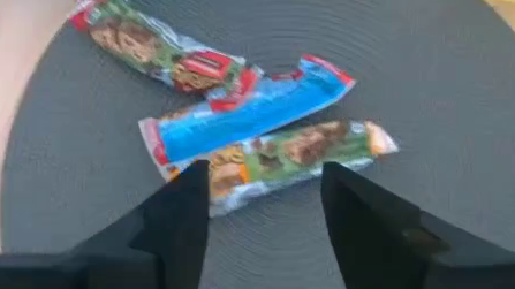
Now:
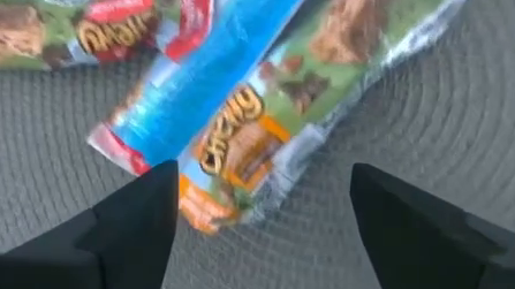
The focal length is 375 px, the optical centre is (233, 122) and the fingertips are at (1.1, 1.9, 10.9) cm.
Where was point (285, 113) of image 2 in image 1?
[253, 168]
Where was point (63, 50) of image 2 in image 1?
[159, 69]
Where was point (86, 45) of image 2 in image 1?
[173, 75]
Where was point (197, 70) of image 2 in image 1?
[222, 122]
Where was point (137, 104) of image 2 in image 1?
[179, 119]
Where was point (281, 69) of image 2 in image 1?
[263, 147]
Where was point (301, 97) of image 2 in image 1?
[265, 165]
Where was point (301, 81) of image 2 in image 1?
[270, 158]
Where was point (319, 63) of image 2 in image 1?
[283, 155]
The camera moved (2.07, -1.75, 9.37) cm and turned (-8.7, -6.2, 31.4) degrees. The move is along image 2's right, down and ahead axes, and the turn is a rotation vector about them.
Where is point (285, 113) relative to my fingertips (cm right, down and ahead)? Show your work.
In image 1: (253, 168)
Lens distortion: small
Corrected for the turn = (253, 168) rotated by (8.7, 6.2, -31.4) degrees = (298, 86)
Parallax in y = 86 − 113 = -27 px
Pixels from centre = 86 − 122 = -36 px
Depth = (focal length × move down − pixels from centre × move ahead) / parallax = (375 × (-1.75) − (-36) × 9.37) / (-27) = (-656.25 − (-337.32)) / (-27) = -318.93 / (-27) = 11.8 cm
Right of the camera = (x − centre x) × depth / focal length = (285 − 233) × 11.8 / 375 = 1.6 cm
Down from the camera = (y − centre y) × depth / focal length = (113 − 122) × 11.8 / 375 = -0.3 cm
Offset = (right, down, depth) − fingertips = (1.6, -0.3, 11.8) − (1.1, 1.9, 10.9) = (0.5, -2.2, 0.9) cm
Between the fingers? no
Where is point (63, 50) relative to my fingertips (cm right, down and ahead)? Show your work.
In image 1: (159, 69)
Lens distortion: small
Corrected for the turn = (159, 69) rotated by (8.7, 6.2, -31.4) degrees = (165, 50)
Parallax in x = 165 − 63 = 102 px
Pixels from centre = 165 − 233 = -68 px
Depth = (focal length × move right − pixels from centre × move ahead) / parallax = (375 × 2.07 − (-68) × 9.37) / 102 = (776.25 − (-637.16)) / 102 = 1413.41 / 102 = 13.9 cm
Right of the camera = (x − centre x) × depth / focal length = (63 − 233) × 13.9 / 375 = -6.3 cm
Down from the camera = (y − centre y) × depth / focal length = (50 − 122) × 13.9 / 375 = -2.7 cm
Offset = (right, down, depth) − fingertips = (-6.3, -2.7, 13.9) − (1.1, 1.9, 10.9) = (-7.4, -4.6, 3.0) cm
Between the fingers? no
